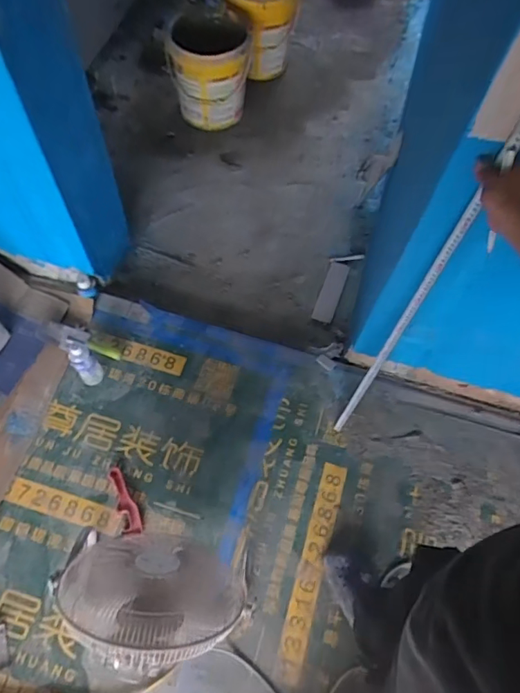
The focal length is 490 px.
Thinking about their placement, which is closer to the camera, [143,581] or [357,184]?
[143,581]

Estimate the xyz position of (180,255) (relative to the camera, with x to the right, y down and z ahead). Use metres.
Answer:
(-0.285, -0.327, 1.773)

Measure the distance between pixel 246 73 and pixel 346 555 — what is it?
1906 mm

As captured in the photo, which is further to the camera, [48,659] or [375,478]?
[375,478]

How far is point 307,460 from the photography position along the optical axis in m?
1.45

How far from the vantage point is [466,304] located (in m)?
1.15

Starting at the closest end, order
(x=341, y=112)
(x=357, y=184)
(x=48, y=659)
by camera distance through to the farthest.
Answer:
(x=48, y=659), (x=357, y=184), (x=341, y=112)

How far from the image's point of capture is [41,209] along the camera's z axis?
4.288 ft

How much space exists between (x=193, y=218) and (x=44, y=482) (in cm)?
102.5

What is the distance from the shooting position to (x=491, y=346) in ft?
4.19

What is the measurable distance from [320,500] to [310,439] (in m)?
0.18

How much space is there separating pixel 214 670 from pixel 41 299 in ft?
3.83

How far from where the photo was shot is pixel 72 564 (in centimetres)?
108.7

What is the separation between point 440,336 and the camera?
1289 millimetres

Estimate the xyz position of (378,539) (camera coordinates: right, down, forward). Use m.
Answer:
(0.325, 0.527, 1.349)

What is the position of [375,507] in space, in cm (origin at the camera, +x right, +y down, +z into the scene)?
(32.8, 45.6, 139.6)

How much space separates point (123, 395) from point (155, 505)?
0.34 meters

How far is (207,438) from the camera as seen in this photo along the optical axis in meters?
1.45

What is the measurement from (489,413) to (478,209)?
91.5 centimetres

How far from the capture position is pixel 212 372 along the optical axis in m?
1.55

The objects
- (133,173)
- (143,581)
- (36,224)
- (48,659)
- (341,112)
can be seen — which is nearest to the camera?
(143,581)

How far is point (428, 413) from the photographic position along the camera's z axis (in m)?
1.54

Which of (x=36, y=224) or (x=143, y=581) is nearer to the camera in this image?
(x=143, y=581)
